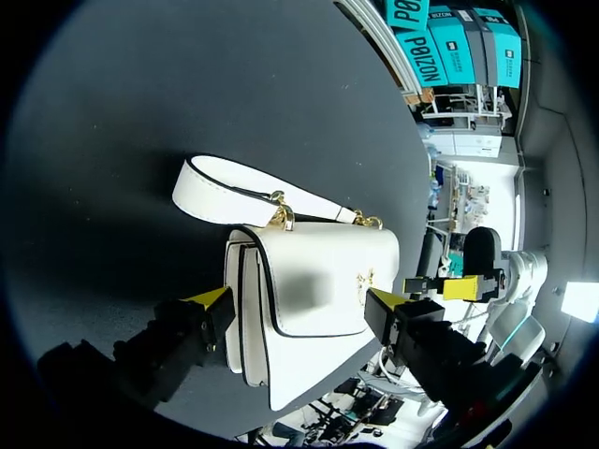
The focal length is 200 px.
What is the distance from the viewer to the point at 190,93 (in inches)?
3.67

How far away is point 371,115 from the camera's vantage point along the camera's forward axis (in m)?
0.253

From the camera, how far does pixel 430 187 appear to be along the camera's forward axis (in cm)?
319.3

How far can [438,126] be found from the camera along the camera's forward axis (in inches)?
109.09

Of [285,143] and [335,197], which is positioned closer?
[285,143]

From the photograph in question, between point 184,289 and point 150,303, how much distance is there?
2.7 centimetres

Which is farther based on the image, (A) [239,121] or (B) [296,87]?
(B) [296,87]

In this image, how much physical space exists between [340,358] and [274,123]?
0.212 meters

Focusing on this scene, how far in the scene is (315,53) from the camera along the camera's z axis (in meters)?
0.162

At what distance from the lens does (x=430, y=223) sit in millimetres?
3811

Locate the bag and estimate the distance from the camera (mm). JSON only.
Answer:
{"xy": [318, 299], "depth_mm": 114}

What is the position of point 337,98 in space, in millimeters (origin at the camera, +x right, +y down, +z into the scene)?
(44, -143, 194)

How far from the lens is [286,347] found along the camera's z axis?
10.2 cm

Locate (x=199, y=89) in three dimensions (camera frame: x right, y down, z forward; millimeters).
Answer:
(-66, -88, 97)

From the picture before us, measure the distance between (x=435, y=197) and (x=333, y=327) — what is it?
4.167 metres

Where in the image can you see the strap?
[235, 182]

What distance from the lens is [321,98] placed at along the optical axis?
175 millimetres

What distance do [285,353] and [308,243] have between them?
70 millimetres

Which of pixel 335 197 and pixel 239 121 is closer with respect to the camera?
pixel 239 121
